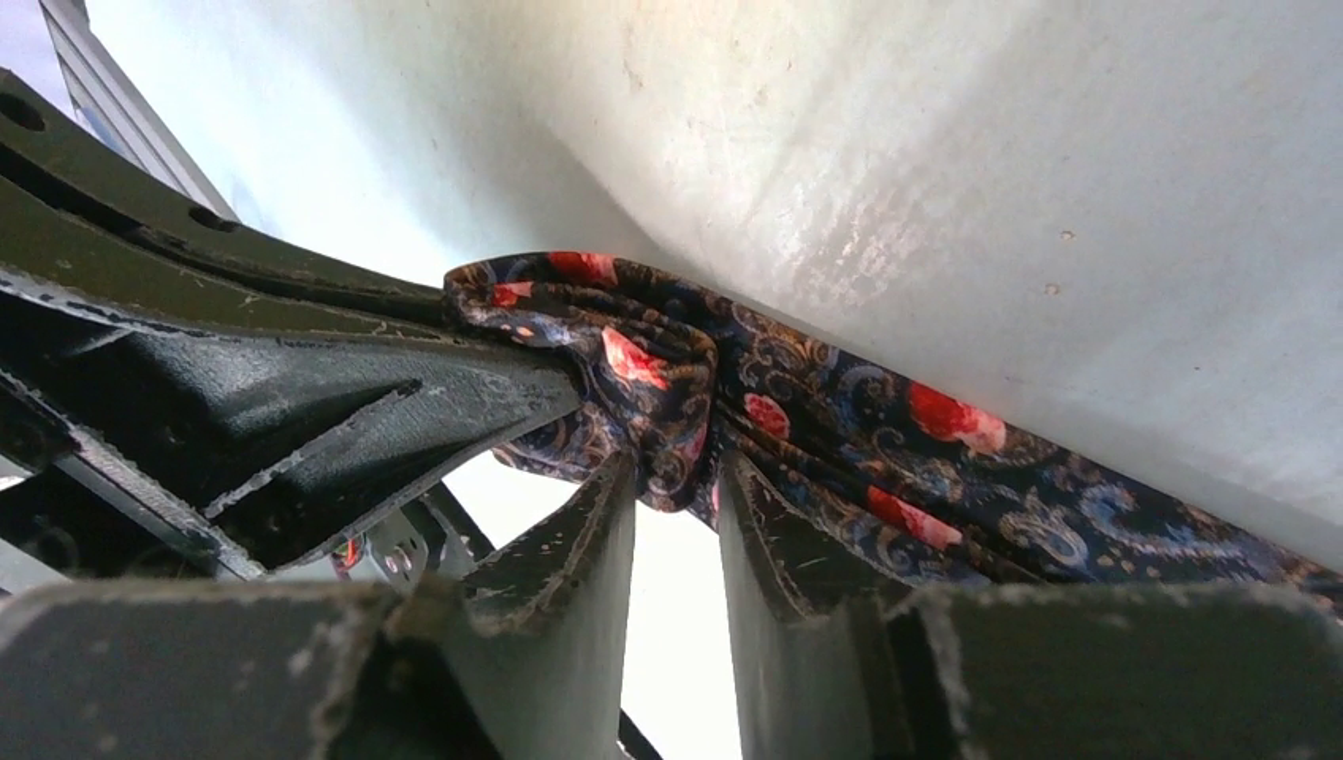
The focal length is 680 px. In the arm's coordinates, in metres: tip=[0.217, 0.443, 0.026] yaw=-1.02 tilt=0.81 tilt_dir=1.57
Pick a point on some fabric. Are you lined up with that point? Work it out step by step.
Fabric: at (963, 502)
Where the gripper would land if it went straight down: (673, 462)
Error right in the image ~ 0.057 m
Error up in the image ~ 0.011 m (as if seen from straight overhead; perspective puts the point's pixel below the landing spot)
Image right, in the arm's axes = (cos(yaw), sin(yaw)) = (cos(-1.02), sin(-1.02)) = (0.523, -0.852)
Image up, in the arm's axes = (-sin(yaw), cos(yaw)) = (0.852, 0.523)
Move = error right * image right + error up * image up = 0.057 * (0.523, -0.852) + 0.011 * (0.852, 0.523) = (0.039, -0.043) m
New position = tip + move = (0.217, 0.443) + (0.039, -0.043) = (0.256, 0.400) m
Length of the move = sqrt(0.039**2 + (-0.043)**2) = 0.058 m
Lined up (within 0.02 m)? 0.058 >= 0.02, so no
